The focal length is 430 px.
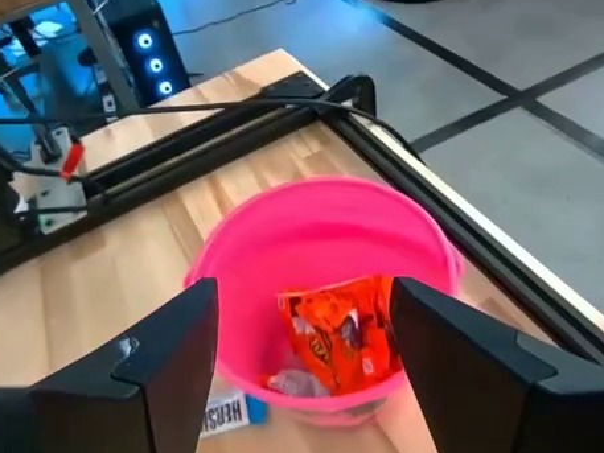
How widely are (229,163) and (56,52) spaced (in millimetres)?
2356

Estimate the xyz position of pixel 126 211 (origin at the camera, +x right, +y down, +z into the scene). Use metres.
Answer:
(-0.193, -0.016, 0.460)

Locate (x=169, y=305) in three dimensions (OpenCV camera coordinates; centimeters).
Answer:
(-2.7, 1.6, 8.5)

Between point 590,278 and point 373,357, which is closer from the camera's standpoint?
point 373,357

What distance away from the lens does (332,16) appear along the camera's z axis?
96.15 inches

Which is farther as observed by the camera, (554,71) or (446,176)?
(554,71)

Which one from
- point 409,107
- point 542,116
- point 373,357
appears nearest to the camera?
point 373,357

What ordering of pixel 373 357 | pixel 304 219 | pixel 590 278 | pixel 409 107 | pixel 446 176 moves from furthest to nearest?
pixel 409 107 → pixel 446 176 → pixel 590 278 → pixel 304 219 → pixel 373 357

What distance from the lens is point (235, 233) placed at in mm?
274

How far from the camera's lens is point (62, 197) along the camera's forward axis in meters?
0.455

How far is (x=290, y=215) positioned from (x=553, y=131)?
163.2 cm

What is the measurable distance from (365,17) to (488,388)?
2.598m

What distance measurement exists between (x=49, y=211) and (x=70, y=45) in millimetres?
2227

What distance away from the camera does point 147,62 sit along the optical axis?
184.2 cm

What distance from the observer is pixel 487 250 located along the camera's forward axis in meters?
0.350

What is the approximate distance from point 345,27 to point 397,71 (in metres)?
0.542

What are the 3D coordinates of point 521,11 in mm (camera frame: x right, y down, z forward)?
(1069, -1053, 2155)

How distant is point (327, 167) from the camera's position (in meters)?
0.456

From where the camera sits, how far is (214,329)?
3.79 inches

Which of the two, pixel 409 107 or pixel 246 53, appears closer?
pixel 409 107

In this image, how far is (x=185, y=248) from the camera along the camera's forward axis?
1.361 feet

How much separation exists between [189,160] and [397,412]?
329 millimetres

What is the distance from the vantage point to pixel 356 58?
6.963ft
